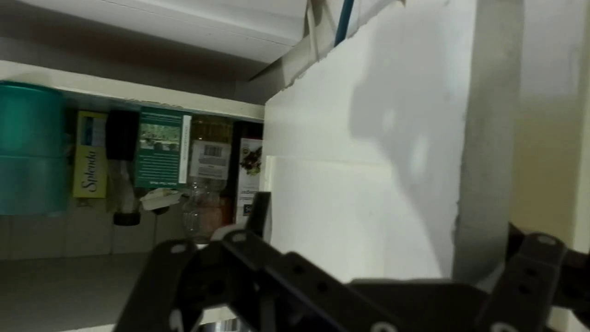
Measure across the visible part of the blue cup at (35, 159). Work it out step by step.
True span: about 14.2 cm
Edges: (35, 85), (35, 214)
Apparent span = 214 - 85 = 129 px
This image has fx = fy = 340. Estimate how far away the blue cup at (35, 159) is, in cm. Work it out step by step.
Depth = focal length * true span / apparent span = 340 * 14.2 / 129 = 37.4 cm
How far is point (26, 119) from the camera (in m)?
0.37
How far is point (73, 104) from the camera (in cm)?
48.6
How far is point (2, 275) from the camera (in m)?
0.54
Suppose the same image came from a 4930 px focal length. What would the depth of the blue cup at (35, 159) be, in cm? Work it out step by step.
Depth = focal length * true span / apparent span = 4930 * 14.2 / 129 = 542.7 cm
